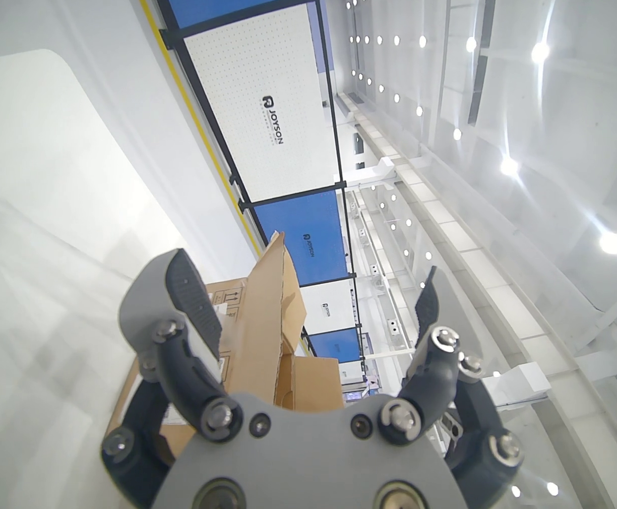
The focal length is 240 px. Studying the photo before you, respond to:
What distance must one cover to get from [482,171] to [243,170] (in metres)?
4.972

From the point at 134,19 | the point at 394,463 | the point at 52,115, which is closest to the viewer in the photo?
the point at 394,463

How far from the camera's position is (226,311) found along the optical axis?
36.6 cm

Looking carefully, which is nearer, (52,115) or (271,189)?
(52,115)

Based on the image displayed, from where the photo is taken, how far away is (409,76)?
6092 millimetres

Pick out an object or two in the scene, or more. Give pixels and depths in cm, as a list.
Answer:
- box [265,318]: 26.4 cm

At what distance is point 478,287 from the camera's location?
5.307 metres

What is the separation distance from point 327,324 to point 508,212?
4.096 meters

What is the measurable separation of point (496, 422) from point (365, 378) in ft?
20.848

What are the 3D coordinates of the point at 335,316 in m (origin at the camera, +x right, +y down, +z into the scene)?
(0.477, 1.061, 4.127)

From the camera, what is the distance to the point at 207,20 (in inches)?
64.24

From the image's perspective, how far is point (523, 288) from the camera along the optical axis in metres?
4.576

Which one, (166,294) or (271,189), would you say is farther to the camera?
(271,189)

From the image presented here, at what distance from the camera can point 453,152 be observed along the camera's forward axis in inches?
215.67

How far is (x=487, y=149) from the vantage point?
14.995 ft

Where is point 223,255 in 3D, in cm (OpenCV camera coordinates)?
(-74.6, 1.1, 212.0)

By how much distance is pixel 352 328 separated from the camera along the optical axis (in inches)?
172.35

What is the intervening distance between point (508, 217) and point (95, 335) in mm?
6013
